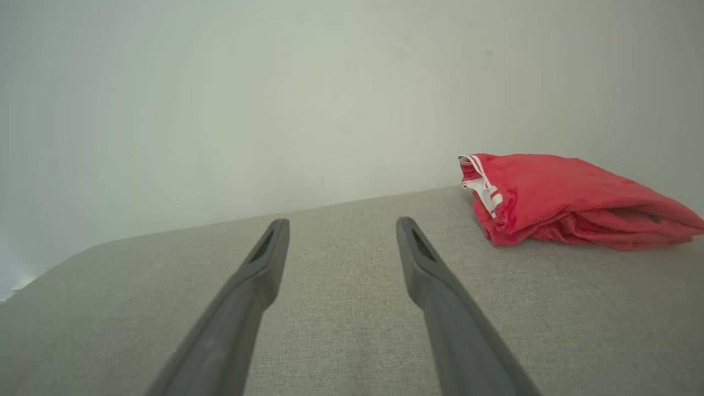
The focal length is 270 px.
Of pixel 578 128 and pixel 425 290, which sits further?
pixel 578 128

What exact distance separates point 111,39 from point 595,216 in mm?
900

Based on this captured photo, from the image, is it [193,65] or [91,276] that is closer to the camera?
[91,276]

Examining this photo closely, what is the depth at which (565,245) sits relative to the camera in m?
0.284

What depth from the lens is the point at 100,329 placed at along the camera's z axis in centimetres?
30.5

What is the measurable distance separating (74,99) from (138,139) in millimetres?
174

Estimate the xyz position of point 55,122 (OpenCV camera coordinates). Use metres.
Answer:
(-0.741, -0.241, 0.638)

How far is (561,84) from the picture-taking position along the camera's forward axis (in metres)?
0.528

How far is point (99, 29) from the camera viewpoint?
0.546 metres

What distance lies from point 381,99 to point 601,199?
0.429m

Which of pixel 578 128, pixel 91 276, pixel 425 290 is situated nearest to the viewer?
pixel 425 290

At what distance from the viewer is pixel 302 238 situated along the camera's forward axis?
39.8cm

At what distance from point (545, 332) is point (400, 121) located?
18.99 inches

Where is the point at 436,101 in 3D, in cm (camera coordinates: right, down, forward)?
(17.6, -24.5, 56.1)

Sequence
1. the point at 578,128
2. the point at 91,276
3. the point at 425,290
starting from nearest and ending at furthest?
the point at 425,290, the point at 91,276, the point at 578,128

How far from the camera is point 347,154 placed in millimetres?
621

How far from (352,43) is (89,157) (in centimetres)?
71.7

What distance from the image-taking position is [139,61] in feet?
1.871

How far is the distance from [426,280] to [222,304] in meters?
0.059

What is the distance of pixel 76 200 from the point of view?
2.382 ft

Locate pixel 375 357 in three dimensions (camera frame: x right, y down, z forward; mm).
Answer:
(19, 110, 214)

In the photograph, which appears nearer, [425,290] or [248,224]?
[425,290]

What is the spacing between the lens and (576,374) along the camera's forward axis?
0.177 m
